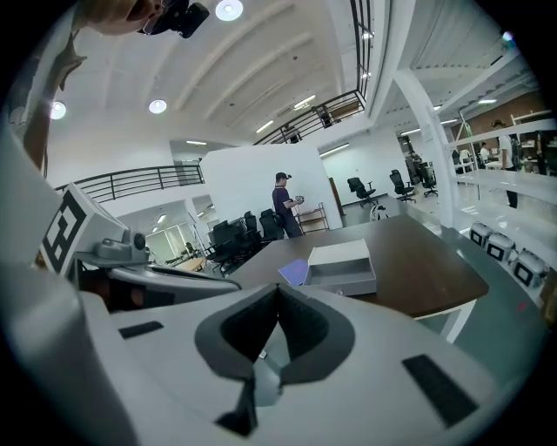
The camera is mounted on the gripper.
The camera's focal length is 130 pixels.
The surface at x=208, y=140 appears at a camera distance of 5.1 metres.
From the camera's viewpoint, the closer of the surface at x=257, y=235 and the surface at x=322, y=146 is the surface at x=257, y=235.
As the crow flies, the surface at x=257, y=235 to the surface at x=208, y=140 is 5.2 metres.
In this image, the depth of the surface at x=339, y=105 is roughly 3.3 metres.
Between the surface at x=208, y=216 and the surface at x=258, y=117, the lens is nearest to the surface at x=258, y=117.
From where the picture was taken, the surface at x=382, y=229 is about 0.7 metres away.
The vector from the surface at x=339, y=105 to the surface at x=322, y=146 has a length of 1.6 metres.
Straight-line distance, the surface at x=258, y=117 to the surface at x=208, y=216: 6.8 metres.
